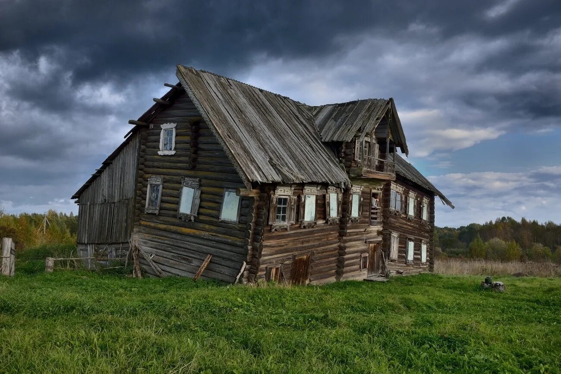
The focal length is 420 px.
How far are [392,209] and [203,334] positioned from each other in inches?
785

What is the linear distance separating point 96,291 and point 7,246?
594 centimetres

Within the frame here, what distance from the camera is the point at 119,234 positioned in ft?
68.6

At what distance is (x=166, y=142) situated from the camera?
62.5ft

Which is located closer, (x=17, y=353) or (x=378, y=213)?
(x=17, y=353)

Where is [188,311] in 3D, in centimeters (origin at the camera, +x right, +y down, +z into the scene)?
(-223, 301, 1012)

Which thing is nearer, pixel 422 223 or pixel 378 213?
pixel 378 213

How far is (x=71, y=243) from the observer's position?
115 ft

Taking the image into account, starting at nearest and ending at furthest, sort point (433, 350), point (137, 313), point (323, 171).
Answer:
point (433, 350)
point (137, 313)
point (323, 171)

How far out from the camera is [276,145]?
58.6 ft

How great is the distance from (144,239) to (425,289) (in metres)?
13.2

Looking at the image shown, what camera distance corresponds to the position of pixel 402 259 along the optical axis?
2845 centimetres

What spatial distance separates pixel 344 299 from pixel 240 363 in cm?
714

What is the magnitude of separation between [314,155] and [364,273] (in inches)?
304

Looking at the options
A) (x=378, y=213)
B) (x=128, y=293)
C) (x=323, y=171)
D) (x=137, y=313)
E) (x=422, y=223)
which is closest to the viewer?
(x=137, y=313)

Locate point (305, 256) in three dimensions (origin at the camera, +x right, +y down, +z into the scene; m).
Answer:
(1.10, 3.04, 18.28)

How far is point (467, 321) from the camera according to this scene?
10523 mm

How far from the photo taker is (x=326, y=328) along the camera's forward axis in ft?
31.1

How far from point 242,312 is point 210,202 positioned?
7.04 meters

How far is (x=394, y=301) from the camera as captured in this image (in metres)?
13.7

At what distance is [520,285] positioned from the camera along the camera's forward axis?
22.5 m

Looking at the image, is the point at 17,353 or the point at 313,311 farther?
the point at 313,311

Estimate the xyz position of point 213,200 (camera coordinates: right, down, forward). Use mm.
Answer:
(-2671, 524, 16656)
